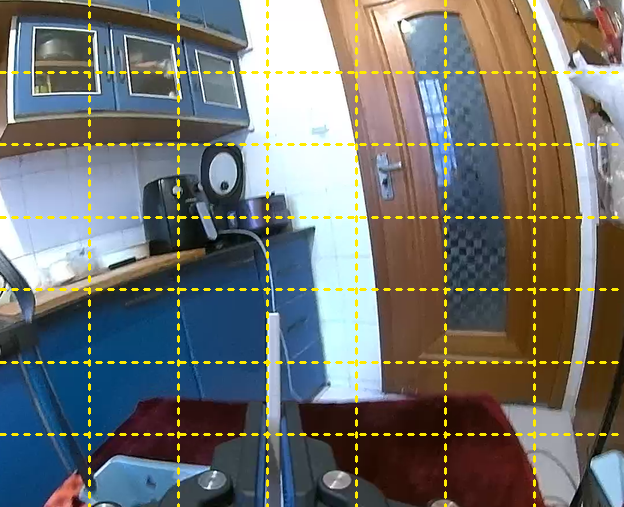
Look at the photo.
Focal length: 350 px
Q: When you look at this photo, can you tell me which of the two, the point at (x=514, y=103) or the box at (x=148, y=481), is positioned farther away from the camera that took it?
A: The point at (x=514, y=103) is farther.
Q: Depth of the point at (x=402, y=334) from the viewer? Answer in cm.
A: 142.3 cm or so.
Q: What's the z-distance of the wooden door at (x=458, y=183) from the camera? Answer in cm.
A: 123.3 cm or so.
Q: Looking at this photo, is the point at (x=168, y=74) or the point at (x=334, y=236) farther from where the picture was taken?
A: The point at (x=334, y=236) is deeper.
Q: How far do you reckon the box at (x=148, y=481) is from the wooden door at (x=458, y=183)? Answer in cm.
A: I'd say 130.5 cm.
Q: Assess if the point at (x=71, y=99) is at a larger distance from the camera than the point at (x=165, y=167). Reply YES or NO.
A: NO
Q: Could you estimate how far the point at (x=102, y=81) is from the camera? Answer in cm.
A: 91.5 cm, roughly.
